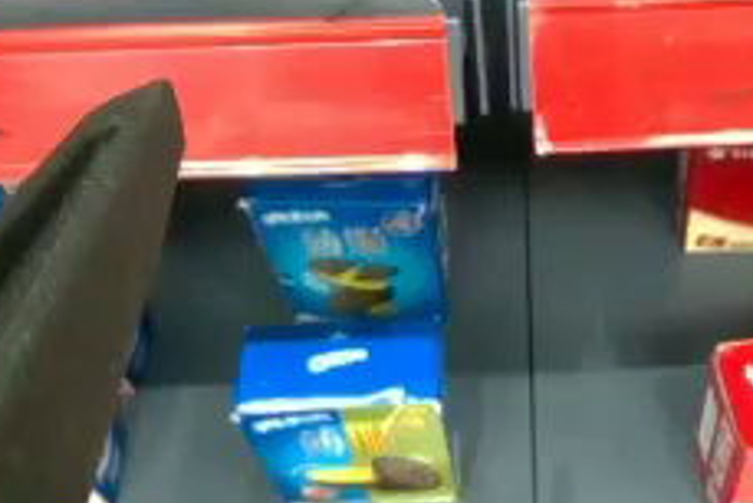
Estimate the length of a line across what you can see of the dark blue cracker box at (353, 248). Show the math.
Real span ≈ 9.6 cm
Endpoints: (269, 251), (446, 245)
Span in pixels = √((446 − 269)² + (251 − 245)²) = 177 px
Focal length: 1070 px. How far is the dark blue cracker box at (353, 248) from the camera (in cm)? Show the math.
Distance from the camera = focal length × real span / span in pixels = 1070 × 9.6 / 177 = 58.0 cm
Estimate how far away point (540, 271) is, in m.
0.682
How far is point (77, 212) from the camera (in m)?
0.098
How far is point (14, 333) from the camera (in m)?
0.084
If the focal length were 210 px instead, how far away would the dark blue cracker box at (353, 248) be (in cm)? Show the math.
Distance from the camera = focal length × real span / span in pixels = 210 × 9.6 / 177 = 11.4 cm
